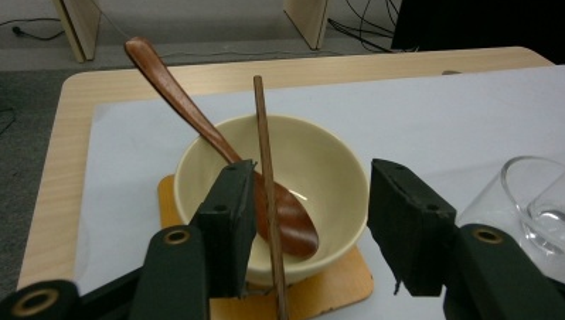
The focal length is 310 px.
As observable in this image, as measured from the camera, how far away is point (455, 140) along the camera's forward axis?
1.131 feet

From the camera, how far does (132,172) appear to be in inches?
10.46

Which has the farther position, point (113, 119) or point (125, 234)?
point (113, 119)

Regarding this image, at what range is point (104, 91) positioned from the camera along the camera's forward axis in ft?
1.190

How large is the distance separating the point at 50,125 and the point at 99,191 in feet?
3.886

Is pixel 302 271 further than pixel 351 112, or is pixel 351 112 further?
pixel 351 112

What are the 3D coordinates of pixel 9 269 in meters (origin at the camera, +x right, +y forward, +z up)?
(-0.714, 0.809, -0.287)

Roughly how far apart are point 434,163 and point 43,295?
1.082 ft

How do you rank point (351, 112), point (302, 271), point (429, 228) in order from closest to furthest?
point (429, 228)
point (302, 271)
point (351, 112)

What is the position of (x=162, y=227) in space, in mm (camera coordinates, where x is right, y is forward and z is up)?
(-90, 231, -51)

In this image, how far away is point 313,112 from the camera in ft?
1.143

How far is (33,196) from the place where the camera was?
961 mm

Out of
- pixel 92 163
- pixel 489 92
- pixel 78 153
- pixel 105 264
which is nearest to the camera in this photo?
pixel 105 264

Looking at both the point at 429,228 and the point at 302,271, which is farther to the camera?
the point at 302,271

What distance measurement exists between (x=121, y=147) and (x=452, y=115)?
0.375 meters

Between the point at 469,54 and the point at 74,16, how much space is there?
1.542m

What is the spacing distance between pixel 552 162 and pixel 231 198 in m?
0.239

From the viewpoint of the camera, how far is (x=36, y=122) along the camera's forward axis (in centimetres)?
117.1

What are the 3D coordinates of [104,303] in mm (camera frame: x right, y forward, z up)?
(-36, 61, -29)

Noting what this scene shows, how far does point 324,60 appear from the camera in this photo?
46.9 cm

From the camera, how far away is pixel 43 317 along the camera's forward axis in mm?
50

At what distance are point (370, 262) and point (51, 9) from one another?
2.261 metres

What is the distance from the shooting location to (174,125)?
1.018 ft
